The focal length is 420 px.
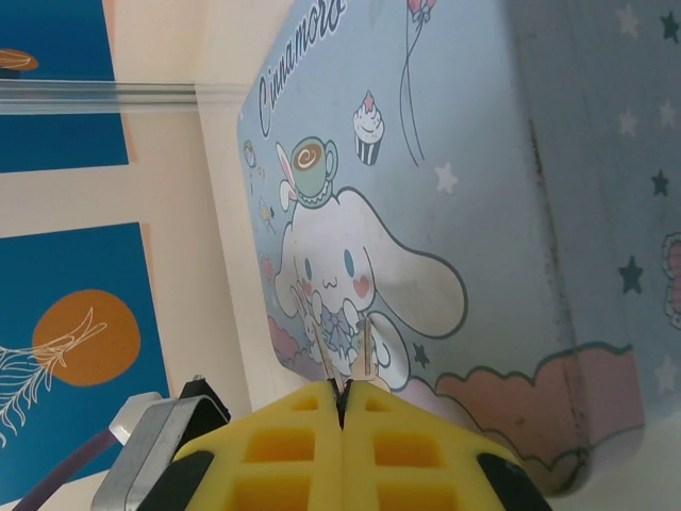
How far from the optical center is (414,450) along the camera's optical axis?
0.072m

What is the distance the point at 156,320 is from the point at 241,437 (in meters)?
0.761

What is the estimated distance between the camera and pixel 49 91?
70.8 centimetres

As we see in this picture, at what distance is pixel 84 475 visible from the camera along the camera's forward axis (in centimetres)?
67.5

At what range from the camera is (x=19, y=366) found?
2.193ft

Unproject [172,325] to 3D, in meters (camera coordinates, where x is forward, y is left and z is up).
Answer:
(0.765, 0.304, -0.128)

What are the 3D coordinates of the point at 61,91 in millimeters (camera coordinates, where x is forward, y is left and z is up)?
(716, 479, 285)

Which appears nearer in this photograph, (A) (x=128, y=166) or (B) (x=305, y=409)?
(B) (x=305, y=409)

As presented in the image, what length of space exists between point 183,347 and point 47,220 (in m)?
0.317

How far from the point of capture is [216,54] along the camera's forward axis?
1.854ft

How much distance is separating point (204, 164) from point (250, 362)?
39.9 cm

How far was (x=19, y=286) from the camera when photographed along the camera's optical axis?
2.233 ft

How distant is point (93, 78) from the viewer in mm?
718

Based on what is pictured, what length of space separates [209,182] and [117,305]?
281 millimetres

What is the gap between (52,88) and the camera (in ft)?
2.323

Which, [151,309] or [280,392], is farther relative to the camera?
[151,309]

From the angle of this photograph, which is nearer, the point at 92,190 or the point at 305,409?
the point at 305,409
